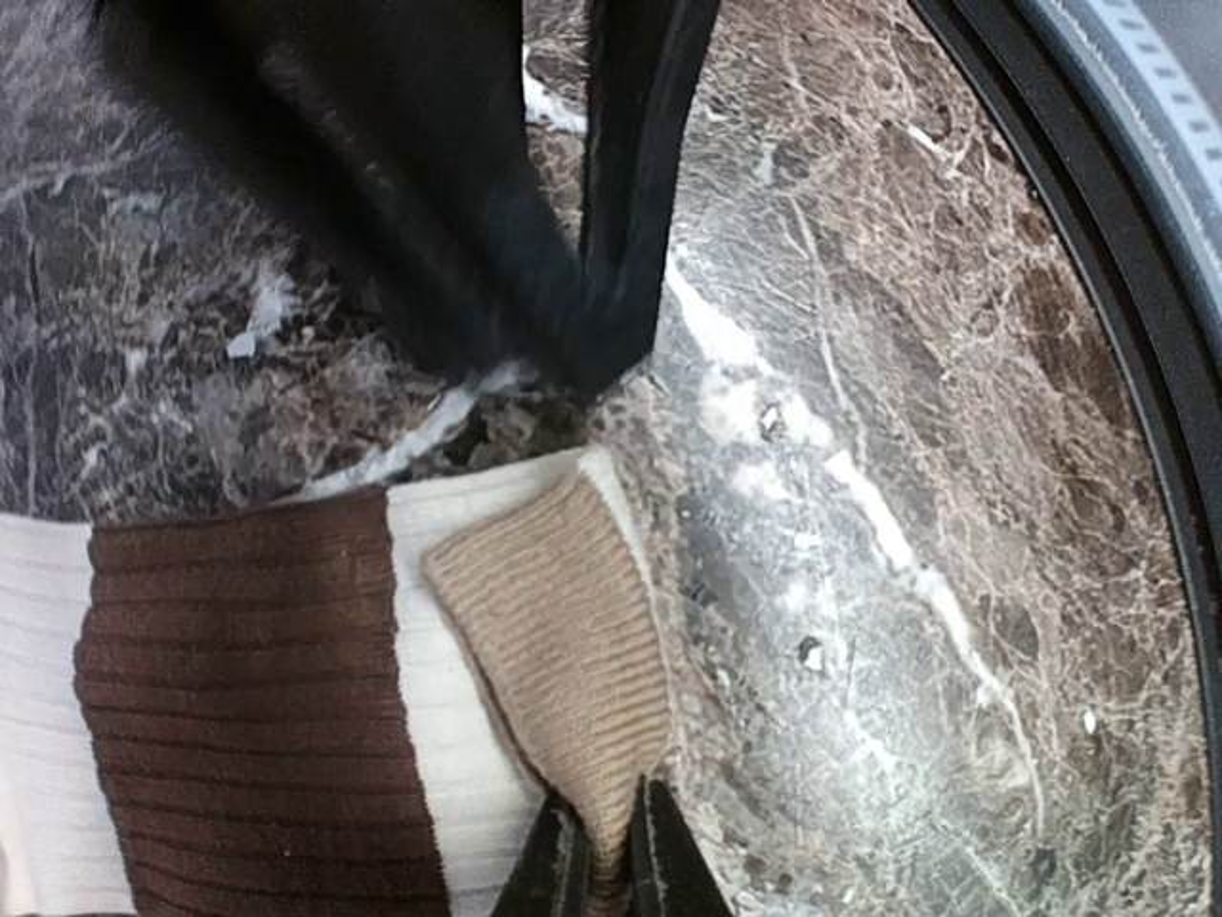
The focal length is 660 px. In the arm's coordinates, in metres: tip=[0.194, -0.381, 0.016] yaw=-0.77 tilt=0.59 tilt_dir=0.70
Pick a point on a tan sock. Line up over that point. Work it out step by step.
Tan sock: at (541, 587)
Going straight down, the gripper lands at: (610, 808)
Error right in the image ≈ -0.011 m
Error up in the image ≈ 0.036 m
Image right, in the arm's axes = (cos(yaw), sin(yaw)) = (cos(-0.77), sin(-0.77)) = (0.718, -0.696)
Image up, in the arm's axes = (-sin(yaw), cos(yaw)) = (0.696, 0.718)
Move = error right · image right + error up · image up = -0.011 · (0.718, -0.696) + 0.036 · (0.696, 0.718) = (0.017, 0.034) m
Goal = tip + move = (0.194, -0.381) + (0.017, 0.034) = (0.211, -0.347) m
Length of the move = √(0.017² + 0.034²) = 0.038 m
Lined up to begin with (within 0.02 m)? 0.038 ≥ 0.02, so no
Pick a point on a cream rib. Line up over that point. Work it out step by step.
Cream rib: at (44, 577)
Going straight down, the gripper lands at: (610, 808)
Error right in the image ≈ -0.109 m
Error up in the image ≈ 0.034 m
Image right, in the arm's axes = (cos(yaw), sin(yaw)) = (cos(-0.77), sin(-0.77)) = (0.718, -0.696)
Image up, in the arm's axes = (-sin(yaw), cos(yaw)) = (0.696, 0.718)
Move = error right · image right + error up · image up = -0.109 · (0.718, -0.696) + 0.034 · (0.696, 0.718) = (-0.055, 0.100) m
Goal = tip + move = (0.194, -0.381) + (-0.055, 0.100) = (0.139, -0.281) m
Length of the move = √((-0.055)² + 0.100²) = 0.114 m
Lined up to begin with (within 0.02 m)? 0.114 ≥ 0.02, so no
